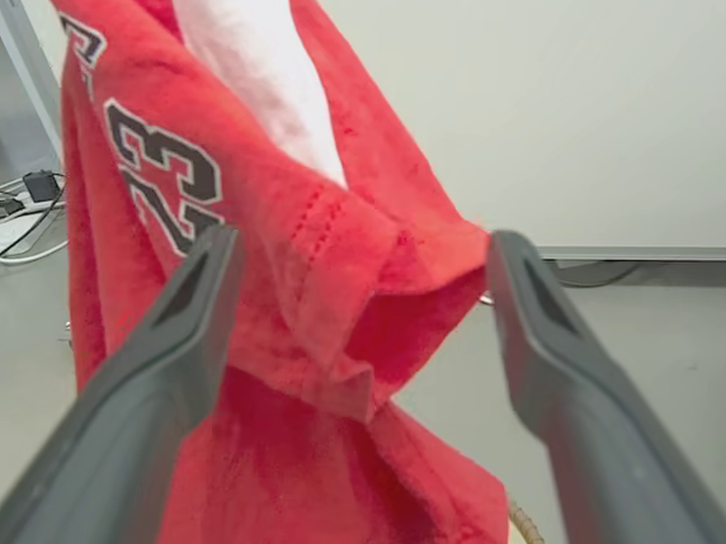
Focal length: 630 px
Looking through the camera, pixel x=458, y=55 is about 26.8 in away.
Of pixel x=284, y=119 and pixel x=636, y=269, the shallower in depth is pixel x=284, y=119.
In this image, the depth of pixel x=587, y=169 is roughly 28.8 in.
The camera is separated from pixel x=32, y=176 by 53.0 in.
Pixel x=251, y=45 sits 4.9 in from the camera.
